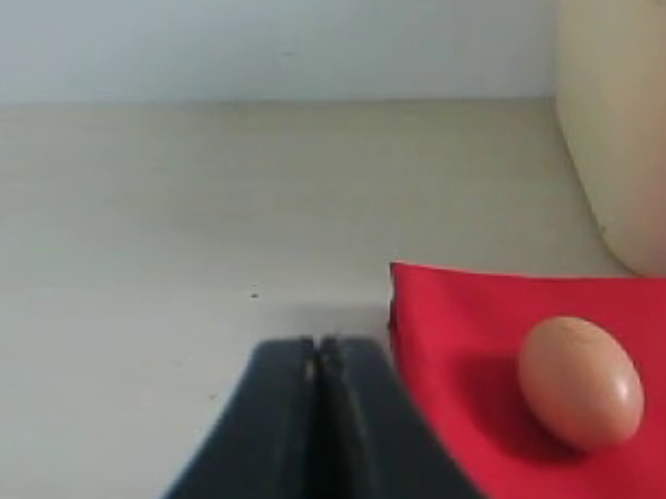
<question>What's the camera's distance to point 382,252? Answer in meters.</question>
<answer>Roughly 0.540 m.</answer>
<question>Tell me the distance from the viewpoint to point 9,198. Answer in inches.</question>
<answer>The camera is 23.2 in from point 9,198.</answer>
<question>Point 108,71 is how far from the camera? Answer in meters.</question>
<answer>Around 0.681 m.</answer>
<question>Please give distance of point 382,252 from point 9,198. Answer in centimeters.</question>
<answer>Close to 21.0 cm.</answer>
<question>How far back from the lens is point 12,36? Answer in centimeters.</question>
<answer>I'd estimate 66.8 cm.</answer>
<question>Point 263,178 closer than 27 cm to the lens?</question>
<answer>no</answer>
